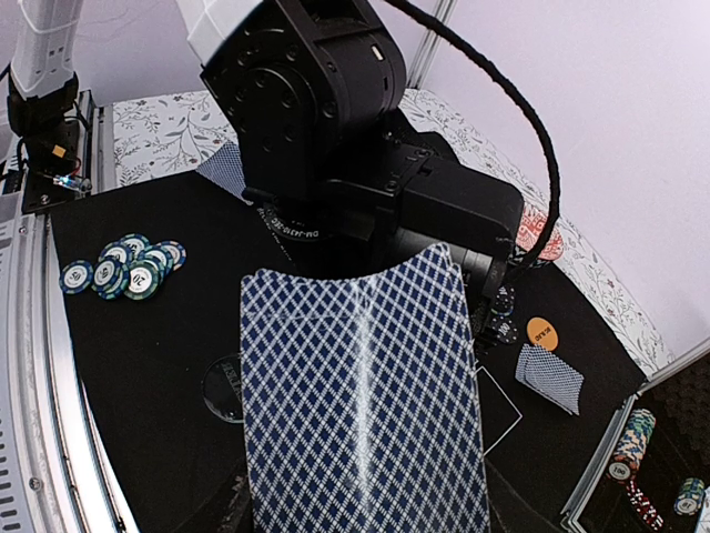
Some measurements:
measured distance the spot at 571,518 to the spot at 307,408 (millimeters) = 340
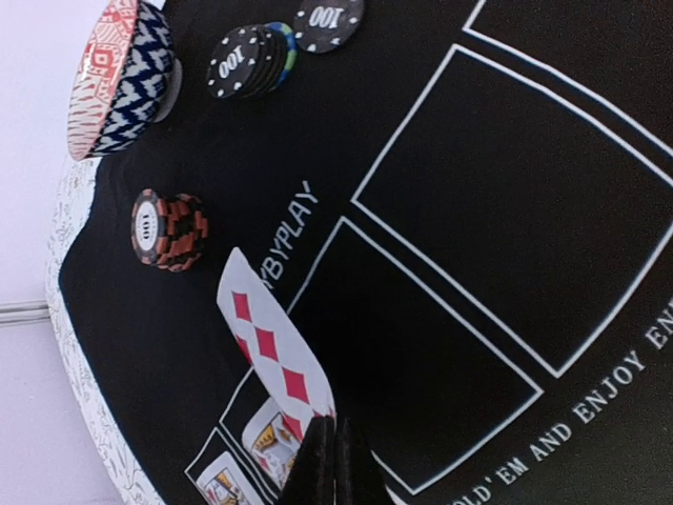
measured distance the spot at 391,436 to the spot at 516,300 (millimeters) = 71
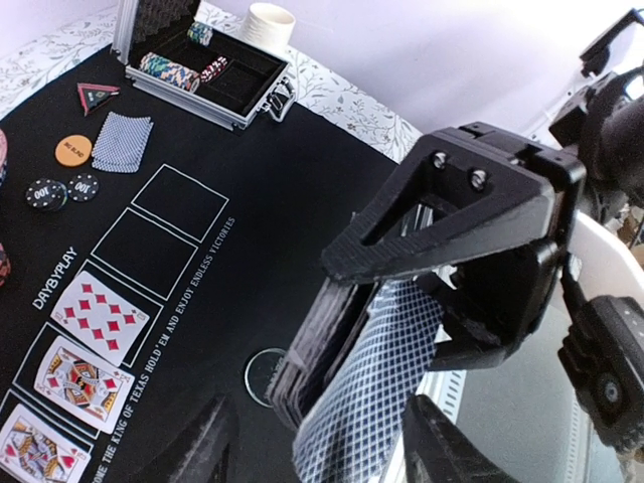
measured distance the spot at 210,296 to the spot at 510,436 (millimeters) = 470
